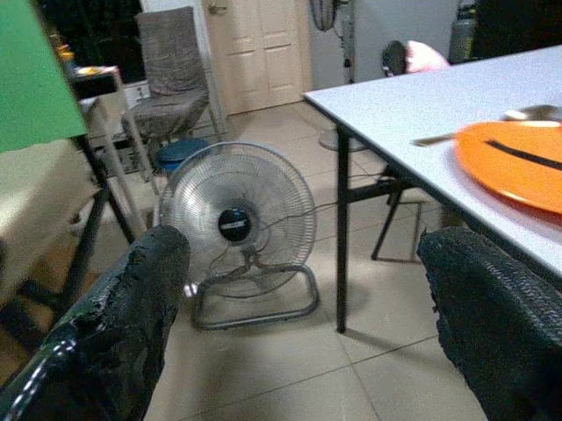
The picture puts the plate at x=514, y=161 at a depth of 36.8 centimetres.
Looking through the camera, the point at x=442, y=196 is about 35.2 centimetres away.
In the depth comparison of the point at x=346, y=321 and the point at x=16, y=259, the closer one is the point at x=16, y=259.
